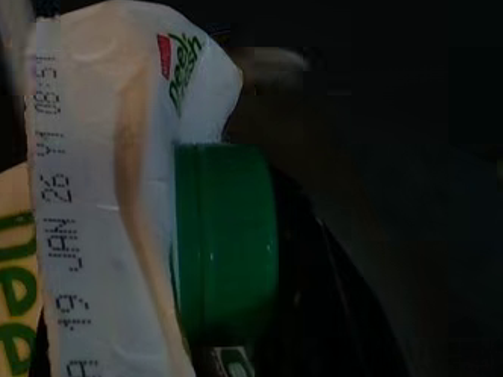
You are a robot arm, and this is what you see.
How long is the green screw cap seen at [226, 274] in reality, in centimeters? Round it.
I make the green screw cap seen at [226, 274] about 3 centimeters.
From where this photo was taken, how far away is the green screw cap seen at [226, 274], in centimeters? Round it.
Maybe 7 centimeters.
